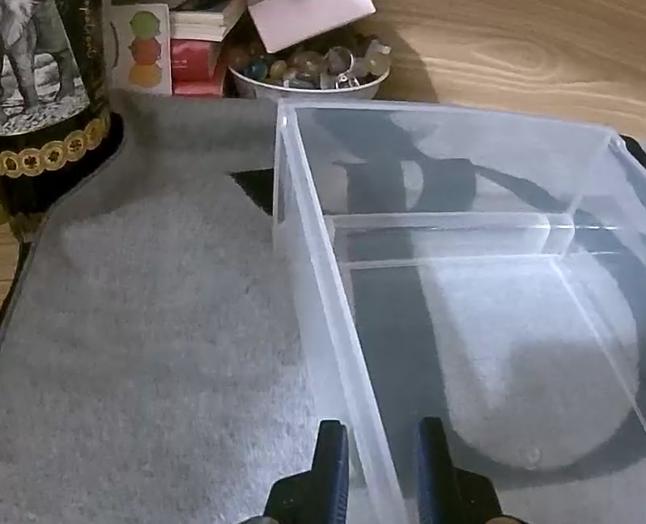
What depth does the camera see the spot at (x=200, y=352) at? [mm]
190

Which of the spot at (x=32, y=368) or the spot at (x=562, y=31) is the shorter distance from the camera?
spot at (x=32, y=368)

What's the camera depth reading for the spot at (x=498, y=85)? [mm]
391

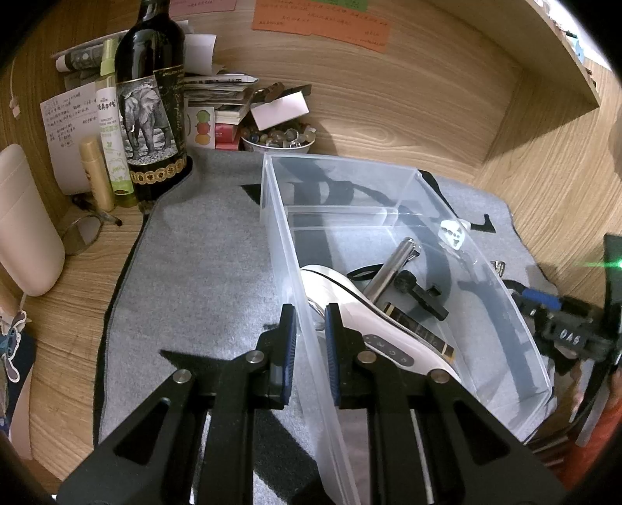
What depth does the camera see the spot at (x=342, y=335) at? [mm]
91

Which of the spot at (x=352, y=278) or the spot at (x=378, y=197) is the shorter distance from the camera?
spot at (x=352, y=278)

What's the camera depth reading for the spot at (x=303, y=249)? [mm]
226

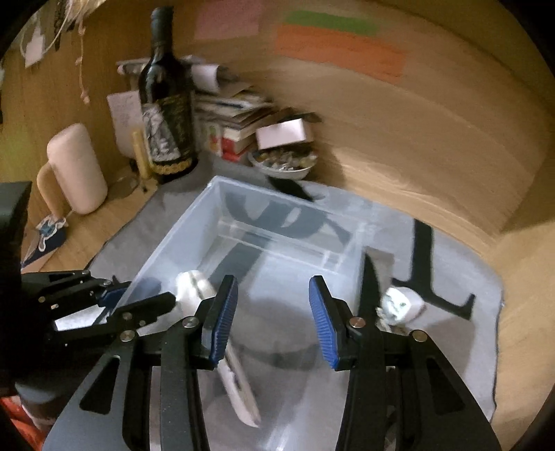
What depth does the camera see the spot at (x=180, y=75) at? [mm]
199

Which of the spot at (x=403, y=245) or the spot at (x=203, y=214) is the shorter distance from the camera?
spot at (x=203, y=214)

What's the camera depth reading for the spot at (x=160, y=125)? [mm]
223

